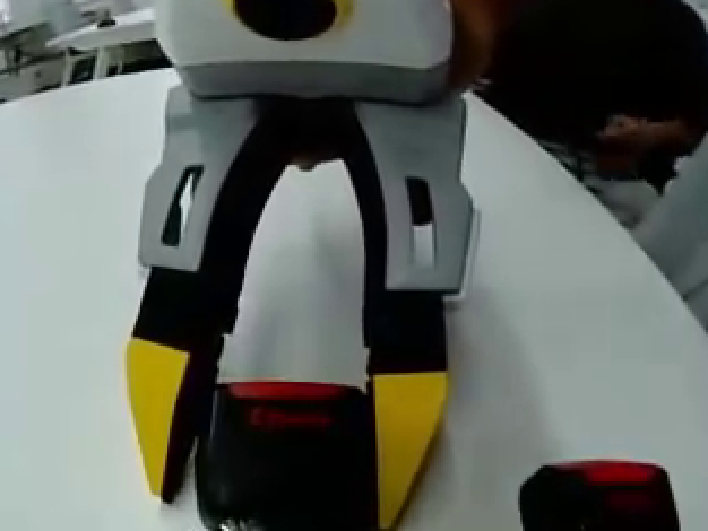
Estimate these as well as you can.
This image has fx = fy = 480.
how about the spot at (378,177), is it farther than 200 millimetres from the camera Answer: No.
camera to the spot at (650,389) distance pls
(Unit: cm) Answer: 19.9 centimetres.
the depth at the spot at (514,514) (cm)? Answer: 14.0 centimetres.
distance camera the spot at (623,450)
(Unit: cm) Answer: 16.7 centimetres.
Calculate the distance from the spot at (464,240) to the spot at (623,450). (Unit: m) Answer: 0.116 metres.
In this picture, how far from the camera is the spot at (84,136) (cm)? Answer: 40.8 centimetres.
